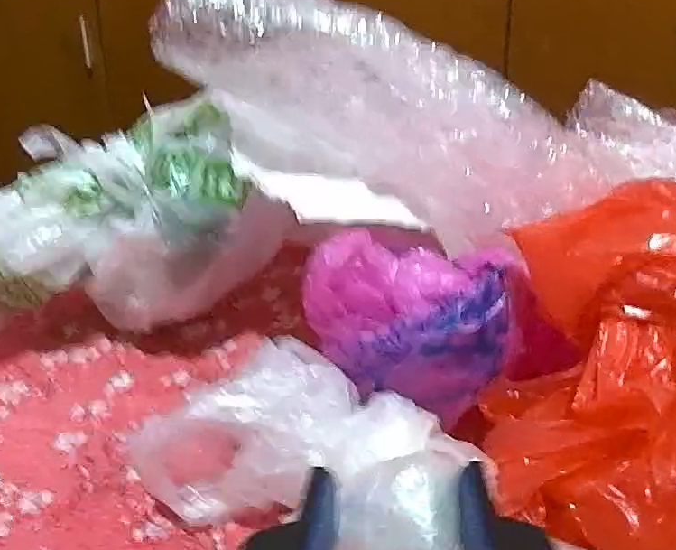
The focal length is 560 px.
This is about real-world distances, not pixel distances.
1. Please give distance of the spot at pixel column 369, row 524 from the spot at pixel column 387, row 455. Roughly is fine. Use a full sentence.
The distance separating the spot at pixel column 369, row 524 and the spot at pixel column 387, row 455 is roughly 0.02 m.
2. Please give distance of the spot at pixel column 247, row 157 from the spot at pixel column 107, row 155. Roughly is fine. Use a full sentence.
The distance separating the spot at pixel column 247, row 157 and the spot at pixel column 107, row 155 is roughly 0.07 m.
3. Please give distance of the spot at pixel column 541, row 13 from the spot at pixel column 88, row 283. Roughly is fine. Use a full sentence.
The distance separating the spot at pixel column 541, row 13 and the spot at pixel column 88, row 283 is roughly 0.89 m.
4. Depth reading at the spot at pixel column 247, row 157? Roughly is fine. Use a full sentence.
From where the picture was taken, the spot at pixel column 247, row 157 is about 0.19 m away.
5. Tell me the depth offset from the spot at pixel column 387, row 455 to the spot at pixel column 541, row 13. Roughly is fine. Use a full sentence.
The difference in camera distance, the spot at pixel column 541, row 13 minus the spot at pixel column 387, row 455, is 0.71 m.
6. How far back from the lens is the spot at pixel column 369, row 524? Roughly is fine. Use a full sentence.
Looking through the camera, the spot at pixel column 369, row 524 is about 0.11 m away.
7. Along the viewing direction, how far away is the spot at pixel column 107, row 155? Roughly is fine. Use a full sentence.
From the look of it, the spot at pixel column 107, row 155 is 0.22 m from the camera.
